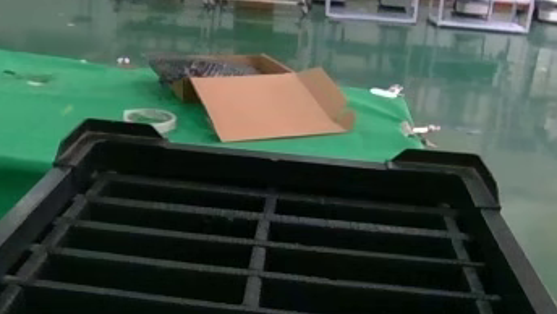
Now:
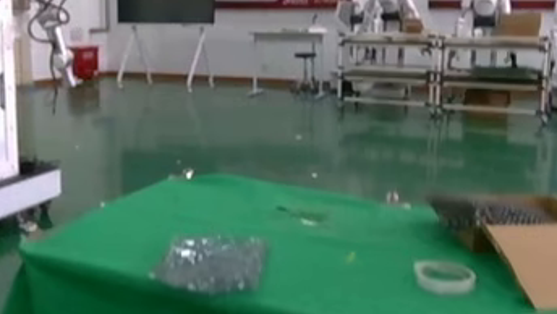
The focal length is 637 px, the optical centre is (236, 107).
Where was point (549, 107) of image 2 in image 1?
out of view
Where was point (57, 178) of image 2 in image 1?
out of view
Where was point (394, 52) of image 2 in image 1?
out of view
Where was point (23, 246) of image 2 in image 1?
out of view
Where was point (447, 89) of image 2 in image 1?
out of view
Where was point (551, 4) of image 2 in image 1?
out of view
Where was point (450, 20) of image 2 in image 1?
out of view
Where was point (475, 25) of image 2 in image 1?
out of view
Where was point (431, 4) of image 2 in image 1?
out of view
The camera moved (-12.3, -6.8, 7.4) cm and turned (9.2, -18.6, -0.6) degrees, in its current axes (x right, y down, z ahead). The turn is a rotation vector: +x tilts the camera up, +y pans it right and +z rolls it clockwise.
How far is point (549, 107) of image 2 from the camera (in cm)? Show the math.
Match in image 1: out of view, so can't triangulate
Depth by eye: about 590.6 cm
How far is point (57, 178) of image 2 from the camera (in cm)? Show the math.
Match in image 1: out of view, so can't triangulate
Depth by eye: about 327.5 cm
